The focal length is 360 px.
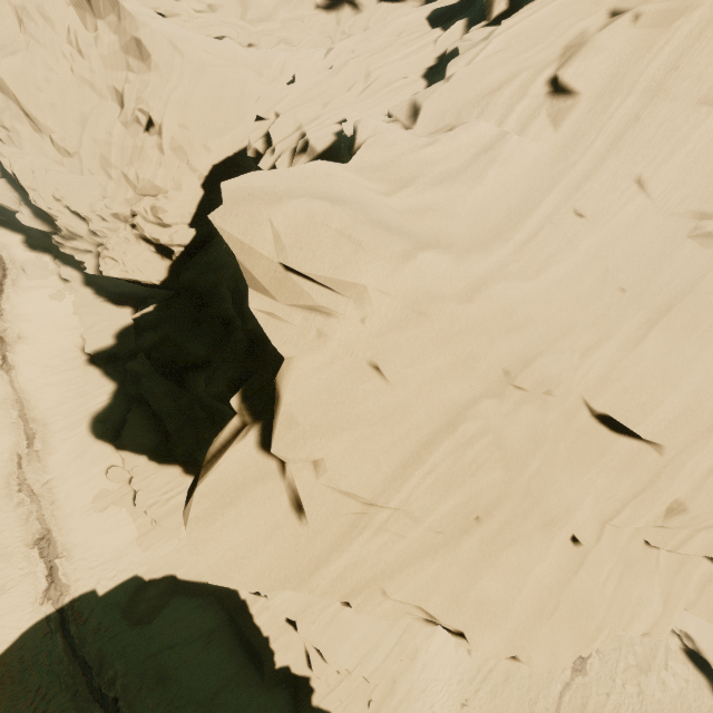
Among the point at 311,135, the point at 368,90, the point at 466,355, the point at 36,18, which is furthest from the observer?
the point at 36,18

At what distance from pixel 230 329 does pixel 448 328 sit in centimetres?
1256

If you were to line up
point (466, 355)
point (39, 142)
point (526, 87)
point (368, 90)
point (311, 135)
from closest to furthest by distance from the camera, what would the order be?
point (466, 355)
point (526, 87)
point (311, 135)
point (368, 90)
point (39, 142)

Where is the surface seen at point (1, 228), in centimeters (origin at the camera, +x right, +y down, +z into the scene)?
(-2508, -902, 2520)

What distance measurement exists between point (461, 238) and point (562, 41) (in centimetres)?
555

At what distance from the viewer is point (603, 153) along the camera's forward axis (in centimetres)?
752

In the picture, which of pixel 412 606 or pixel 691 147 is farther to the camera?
pixel 691 147

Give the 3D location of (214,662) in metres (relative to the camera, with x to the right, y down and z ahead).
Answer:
(-7.07, 15.23, 17.75)

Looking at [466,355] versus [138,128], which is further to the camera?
[138,128]

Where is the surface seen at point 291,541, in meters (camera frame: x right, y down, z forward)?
(-1.01, 2.87, 5.51)

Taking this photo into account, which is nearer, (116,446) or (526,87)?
(526,87)

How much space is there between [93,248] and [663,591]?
101 feet

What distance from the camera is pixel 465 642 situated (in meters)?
7.14

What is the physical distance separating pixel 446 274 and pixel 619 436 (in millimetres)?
6183

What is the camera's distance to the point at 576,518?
7715mm

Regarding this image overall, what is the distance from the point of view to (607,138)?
292 inches

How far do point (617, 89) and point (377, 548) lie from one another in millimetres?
9756

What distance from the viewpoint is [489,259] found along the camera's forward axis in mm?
6867

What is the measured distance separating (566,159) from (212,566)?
32.7 feet

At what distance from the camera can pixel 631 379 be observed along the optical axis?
822cm

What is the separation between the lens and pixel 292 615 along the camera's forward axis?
1736 centimetres

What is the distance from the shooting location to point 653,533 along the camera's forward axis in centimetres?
862

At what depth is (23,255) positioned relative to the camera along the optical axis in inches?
984
